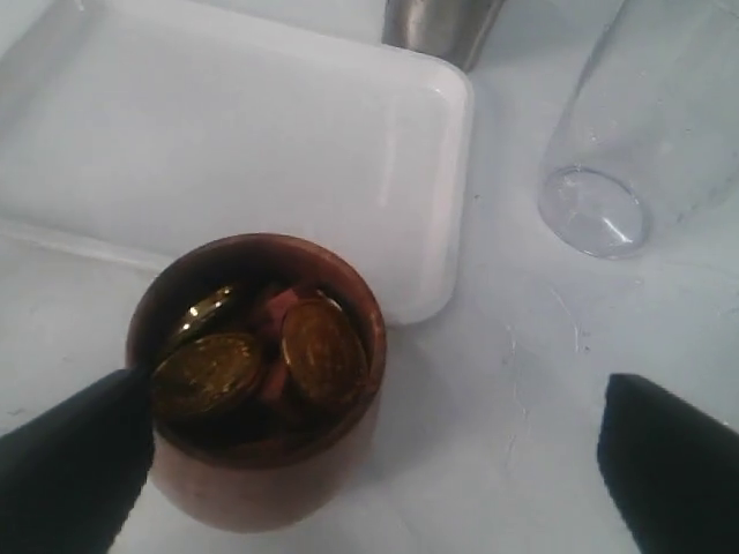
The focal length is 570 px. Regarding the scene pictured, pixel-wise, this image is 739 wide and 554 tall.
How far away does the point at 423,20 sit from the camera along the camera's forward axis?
0.324 metres

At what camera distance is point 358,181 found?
28.2 cm

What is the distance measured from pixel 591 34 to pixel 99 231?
1.079 feet

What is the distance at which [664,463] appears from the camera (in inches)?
3.82

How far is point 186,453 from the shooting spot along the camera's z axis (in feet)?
0.439

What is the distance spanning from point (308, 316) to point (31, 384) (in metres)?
0.114

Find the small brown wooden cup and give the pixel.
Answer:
(260, 461)

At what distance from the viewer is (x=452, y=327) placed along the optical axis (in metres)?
0.244

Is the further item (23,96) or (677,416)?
(23,96)

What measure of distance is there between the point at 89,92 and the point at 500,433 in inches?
9.88

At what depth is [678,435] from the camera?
0.093 meters

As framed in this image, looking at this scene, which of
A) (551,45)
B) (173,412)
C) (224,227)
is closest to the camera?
(173,412)

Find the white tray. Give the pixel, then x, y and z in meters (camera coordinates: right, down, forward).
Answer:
(231, 137), at (-0.068, -0.057, 0.285)

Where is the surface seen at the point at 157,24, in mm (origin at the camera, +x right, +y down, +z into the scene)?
(-116, -126, 318)

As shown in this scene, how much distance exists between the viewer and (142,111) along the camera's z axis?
11.27 inches

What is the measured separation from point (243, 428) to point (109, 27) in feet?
0.844

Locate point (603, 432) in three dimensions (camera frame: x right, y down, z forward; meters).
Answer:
(0.049, 0.038, 0.120)

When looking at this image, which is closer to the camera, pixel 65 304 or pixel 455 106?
pixel 65 304

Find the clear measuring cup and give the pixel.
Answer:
(647, 128)

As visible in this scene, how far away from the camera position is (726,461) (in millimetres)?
83
